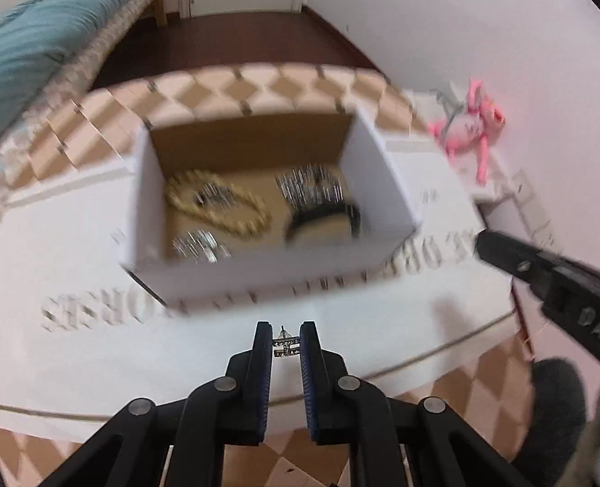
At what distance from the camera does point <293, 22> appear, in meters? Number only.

1.511

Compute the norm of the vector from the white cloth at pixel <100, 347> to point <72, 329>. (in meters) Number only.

0.033

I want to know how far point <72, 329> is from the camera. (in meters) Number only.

0.162

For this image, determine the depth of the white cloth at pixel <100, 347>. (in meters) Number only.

0.162

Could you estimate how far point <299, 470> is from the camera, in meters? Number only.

0.148

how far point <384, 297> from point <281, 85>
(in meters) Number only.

0.295

